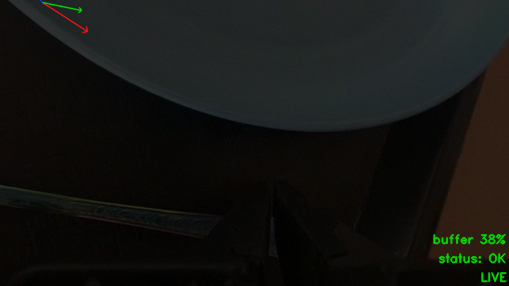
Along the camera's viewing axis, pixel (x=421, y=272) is 3.6 centimetres out.
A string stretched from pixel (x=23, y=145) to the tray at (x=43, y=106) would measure 1.3 centimetres.
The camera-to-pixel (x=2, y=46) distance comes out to 9.6 centimetres.
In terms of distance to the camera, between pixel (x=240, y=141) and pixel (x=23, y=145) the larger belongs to pixel (x=240, y=141).
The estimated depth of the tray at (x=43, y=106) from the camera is 9.8 centimetres.
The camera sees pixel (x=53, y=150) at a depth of 9.7 centimetres.
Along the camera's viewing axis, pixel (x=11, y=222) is 9.1 centimetres out.
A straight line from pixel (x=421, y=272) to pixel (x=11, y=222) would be 10.7 centimetres long.
